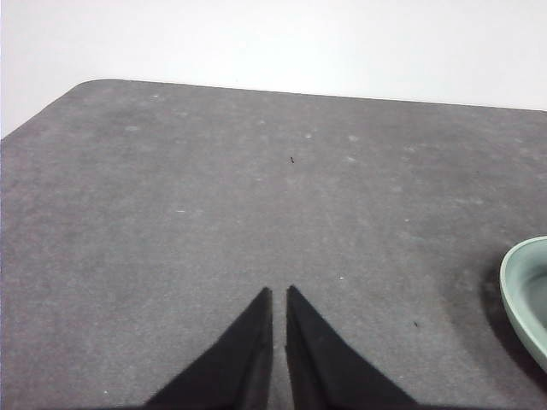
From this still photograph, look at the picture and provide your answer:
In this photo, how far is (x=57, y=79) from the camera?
0.681 metres

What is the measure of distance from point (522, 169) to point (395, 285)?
32.8cm

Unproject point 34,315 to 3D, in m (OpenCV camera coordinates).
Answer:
(-0.158, 0.071, 0.251)

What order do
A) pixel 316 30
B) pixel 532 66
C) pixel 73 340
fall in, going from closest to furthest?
pixel 73 340 < pixel 316 30 < pixel 532 66

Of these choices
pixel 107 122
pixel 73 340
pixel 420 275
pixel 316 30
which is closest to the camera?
pixel 73 340

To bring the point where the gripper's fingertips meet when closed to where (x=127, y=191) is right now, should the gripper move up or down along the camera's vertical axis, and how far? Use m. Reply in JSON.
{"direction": "up", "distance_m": 0.043}

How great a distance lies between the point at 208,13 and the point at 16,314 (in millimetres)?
548

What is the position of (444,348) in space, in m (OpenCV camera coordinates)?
(0.109, 0.095, 0.258)

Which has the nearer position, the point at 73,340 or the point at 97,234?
the point at 73,340

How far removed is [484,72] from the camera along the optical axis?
710mm

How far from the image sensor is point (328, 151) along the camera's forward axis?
51.0cm

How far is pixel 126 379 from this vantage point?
220 millimetres

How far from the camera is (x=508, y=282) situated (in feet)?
0.962

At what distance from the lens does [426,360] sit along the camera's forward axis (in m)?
0.249

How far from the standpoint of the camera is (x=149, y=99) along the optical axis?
0.618 metres

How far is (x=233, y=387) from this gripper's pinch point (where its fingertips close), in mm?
52

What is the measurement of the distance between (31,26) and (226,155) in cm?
44.1

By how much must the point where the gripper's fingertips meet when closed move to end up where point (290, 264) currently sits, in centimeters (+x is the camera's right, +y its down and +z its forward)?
(0.7, 1.8, 19.1)

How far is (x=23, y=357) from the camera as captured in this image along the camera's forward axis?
225 mm

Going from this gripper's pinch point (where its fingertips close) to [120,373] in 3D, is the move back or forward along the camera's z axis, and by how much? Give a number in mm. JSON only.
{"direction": "forward", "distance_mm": 100}

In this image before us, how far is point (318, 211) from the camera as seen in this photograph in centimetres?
38.5

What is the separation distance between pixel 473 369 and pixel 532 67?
67.5 cm

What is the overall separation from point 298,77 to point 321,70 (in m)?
0.043

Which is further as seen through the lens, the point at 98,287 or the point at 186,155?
the point at 186,155

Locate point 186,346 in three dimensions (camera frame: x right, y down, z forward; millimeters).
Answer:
(-58, 88, 242)

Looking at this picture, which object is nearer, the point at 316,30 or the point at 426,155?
the point at 426,155

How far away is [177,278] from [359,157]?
0.302 metres
